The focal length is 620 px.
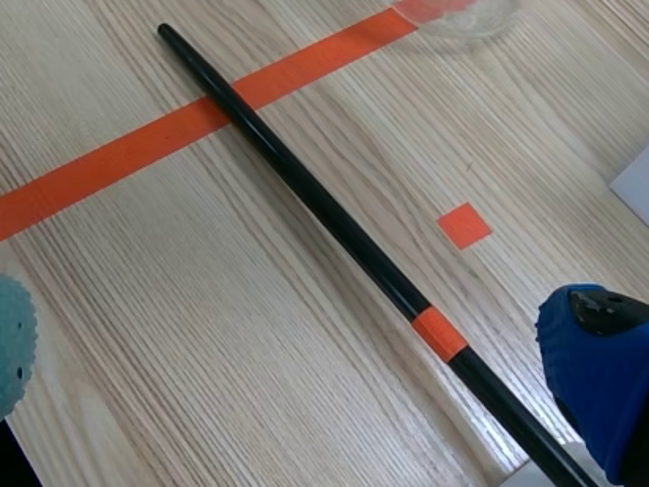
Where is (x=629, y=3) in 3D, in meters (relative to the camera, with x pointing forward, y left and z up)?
(0.365, -0.180, 0.141)

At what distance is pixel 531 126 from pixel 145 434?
9.39 inches

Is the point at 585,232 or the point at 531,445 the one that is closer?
the point at 531,445

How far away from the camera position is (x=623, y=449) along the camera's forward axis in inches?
3.41

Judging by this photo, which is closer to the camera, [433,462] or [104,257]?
[433,462]

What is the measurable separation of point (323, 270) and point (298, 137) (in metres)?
0.072

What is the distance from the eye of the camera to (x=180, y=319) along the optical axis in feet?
0.858

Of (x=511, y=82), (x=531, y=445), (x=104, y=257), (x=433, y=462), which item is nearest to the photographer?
(x=531, y=445)

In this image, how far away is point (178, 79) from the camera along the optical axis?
0.319 metres

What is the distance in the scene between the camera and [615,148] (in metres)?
0.319

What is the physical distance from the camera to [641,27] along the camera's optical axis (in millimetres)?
358

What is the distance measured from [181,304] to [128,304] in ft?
0.073

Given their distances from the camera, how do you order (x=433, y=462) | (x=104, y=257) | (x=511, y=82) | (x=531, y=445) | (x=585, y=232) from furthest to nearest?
(x=511, y=82) → (x=585, y=232) → (x=104, y=257) → (x=433, y=462) → (x=531, y=445)

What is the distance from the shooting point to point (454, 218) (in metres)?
0.295

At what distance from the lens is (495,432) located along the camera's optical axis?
0.251 metres

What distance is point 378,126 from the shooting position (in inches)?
12.41

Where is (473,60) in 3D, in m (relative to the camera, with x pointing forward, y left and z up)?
(0.338, -0.081, 0.099)

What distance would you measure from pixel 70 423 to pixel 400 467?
5.20 inches

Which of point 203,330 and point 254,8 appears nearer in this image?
point 203,330

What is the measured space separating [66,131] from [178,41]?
0.233 feet

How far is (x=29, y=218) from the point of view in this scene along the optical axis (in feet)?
0.906

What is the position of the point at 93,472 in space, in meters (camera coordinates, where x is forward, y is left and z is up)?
(0.232, 0.088, -0.088)

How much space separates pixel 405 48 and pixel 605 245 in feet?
0.482
